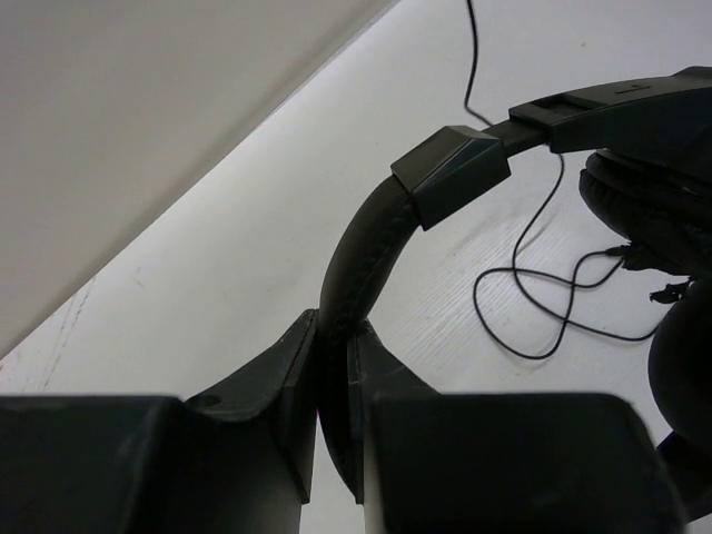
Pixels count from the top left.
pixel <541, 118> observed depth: 10.4 cm
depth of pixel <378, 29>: 64.6 cm
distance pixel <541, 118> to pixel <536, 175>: 44.2 cm
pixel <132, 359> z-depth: 54.7 cm
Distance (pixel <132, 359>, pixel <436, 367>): 37.9 cm
